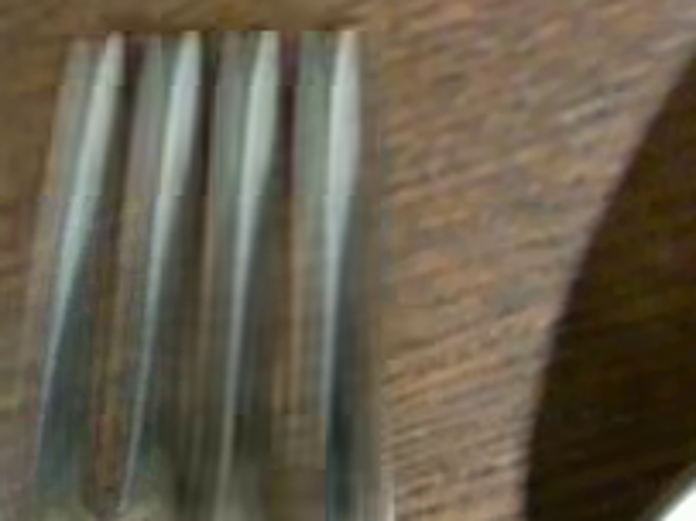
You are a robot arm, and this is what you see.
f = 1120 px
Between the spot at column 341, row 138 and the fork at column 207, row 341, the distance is 1.8 centimeters.
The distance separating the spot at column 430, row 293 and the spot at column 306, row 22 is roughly 2.2 centimeters.
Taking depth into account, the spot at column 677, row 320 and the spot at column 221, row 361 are 3.3 centimeters apart.
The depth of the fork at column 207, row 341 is 8.2 centimeters.
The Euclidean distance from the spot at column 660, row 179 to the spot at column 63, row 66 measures 4.3 centimeters.
